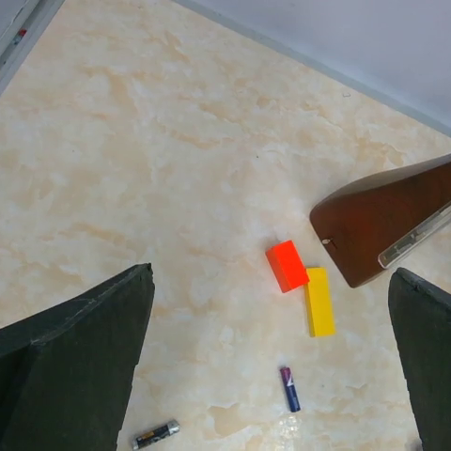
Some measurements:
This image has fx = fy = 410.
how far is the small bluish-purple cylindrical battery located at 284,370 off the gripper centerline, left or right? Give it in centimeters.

Right by 1.8 centimeters

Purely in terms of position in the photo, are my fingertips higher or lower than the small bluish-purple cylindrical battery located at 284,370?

Higher

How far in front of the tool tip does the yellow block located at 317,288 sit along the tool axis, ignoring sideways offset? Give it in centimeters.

About 15.7 centimeters

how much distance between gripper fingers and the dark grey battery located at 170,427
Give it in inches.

About 11.3 inches

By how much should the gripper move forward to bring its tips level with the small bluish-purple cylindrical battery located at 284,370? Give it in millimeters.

About 74 millimeters

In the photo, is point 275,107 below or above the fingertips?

Above

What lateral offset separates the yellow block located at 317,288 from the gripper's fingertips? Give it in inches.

Right by 2.2 inches

